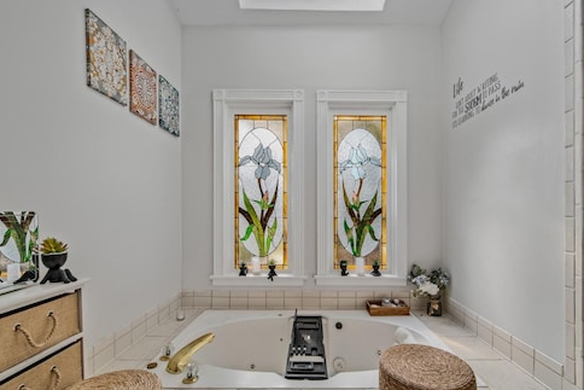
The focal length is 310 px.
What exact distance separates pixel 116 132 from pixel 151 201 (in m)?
0.48

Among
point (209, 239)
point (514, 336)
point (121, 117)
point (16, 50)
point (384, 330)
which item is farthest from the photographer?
point (209, 239)

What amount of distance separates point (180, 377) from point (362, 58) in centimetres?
234

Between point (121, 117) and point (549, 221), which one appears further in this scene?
point (121, 117)

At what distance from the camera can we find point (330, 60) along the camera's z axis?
234cm

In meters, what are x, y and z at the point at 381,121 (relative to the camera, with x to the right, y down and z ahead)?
(0.73, -0.59, 2.44)

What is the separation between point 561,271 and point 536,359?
0.45m

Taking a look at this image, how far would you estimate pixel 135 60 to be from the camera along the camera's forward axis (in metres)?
1.82

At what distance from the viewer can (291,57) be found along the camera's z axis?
236 cm

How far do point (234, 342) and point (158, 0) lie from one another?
7.52 feet

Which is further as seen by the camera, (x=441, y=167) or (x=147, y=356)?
(x=441, y=167)

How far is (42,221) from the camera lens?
1225 millimetres

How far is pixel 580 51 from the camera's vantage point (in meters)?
1.11

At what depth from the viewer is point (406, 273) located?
2.23 metres

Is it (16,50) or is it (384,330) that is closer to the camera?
(16,50)

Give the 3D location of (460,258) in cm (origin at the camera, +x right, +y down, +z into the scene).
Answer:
(115, 44, 199)

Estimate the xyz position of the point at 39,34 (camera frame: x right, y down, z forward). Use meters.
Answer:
(-0.93, -0.59, 1.24)

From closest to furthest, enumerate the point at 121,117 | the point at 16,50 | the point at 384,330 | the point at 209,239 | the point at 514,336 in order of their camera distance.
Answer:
the point at 16,50, the point at 514,336, the point at 121,117, the point at 384,330, the point at 209,239

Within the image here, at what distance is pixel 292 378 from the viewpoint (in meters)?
1.49

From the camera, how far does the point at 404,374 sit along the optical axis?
0.99 m

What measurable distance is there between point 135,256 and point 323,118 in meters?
1.55

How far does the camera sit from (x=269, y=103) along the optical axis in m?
2.42

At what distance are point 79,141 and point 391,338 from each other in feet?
6.78
